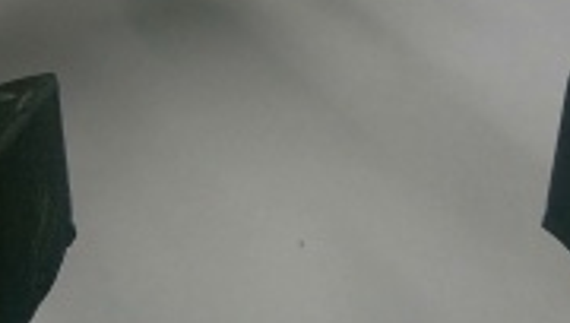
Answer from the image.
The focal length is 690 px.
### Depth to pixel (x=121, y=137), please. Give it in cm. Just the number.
25.0

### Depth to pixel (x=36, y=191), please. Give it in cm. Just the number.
9.1

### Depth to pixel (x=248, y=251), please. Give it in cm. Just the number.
21.3

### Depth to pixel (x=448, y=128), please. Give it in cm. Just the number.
21.0

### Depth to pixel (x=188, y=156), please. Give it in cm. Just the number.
23.7

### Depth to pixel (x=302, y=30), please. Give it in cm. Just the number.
24.6

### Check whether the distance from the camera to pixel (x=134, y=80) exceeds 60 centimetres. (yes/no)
no

